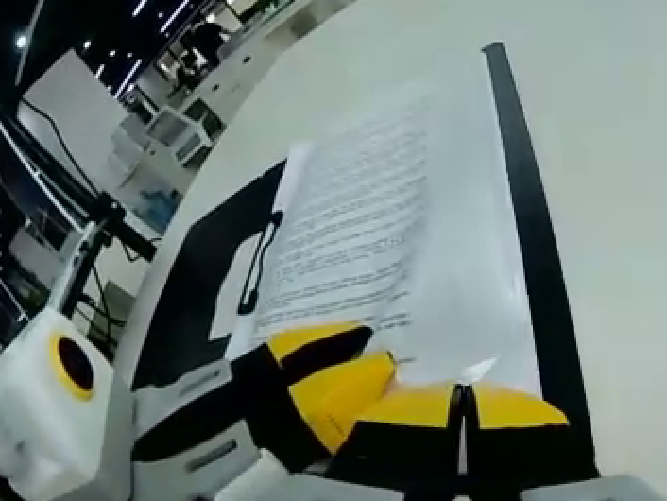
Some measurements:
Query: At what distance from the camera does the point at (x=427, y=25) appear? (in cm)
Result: Maybe 42.1 centimeters.
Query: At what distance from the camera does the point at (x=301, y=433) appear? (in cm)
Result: Maybe 14.0 centimeters.
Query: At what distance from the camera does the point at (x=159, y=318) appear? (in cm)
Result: Maybe 46.7 centimeters.
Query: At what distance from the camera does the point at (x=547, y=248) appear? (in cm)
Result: Maybe 15.1 centimeters.
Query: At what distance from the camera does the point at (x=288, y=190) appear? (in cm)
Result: Maybe 35.7 centimeters.
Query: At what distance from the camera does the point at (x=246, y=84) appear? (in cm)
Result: Maybe 255.8 centimeters.
